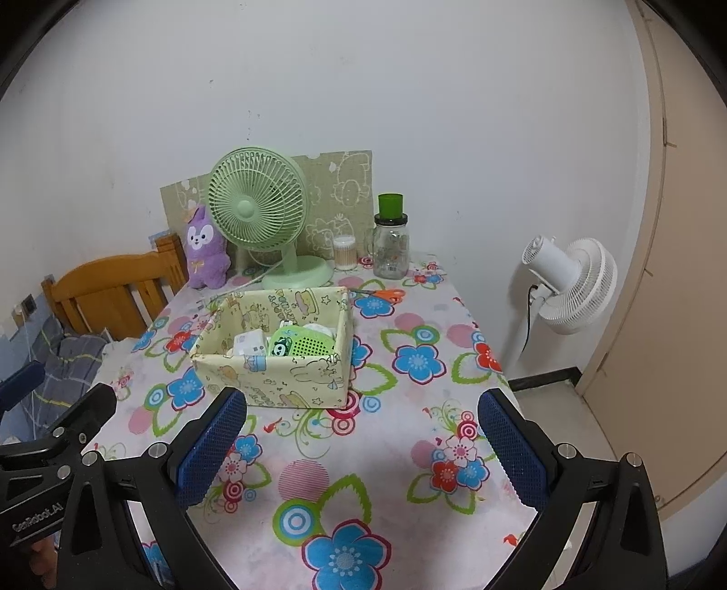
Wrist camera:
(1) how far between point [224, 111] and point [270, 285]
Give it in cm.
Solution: The distance is about 47.2 centimetres.
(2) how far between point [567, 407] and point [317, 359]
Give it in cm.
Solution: The distance is about 137.7 centimetres.
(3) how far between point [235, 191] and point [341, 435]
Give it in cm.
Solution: The distance is about 43.9 centimetres.
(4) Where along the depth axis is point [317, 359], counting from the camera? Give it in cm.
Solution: Point [317, 359] sits about 29.6 centimetres away.
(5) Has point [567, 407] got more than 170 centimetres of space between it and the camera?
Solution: No
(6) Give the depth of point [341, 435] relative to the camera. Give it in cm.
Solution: Looks like 32.0 centimetres.
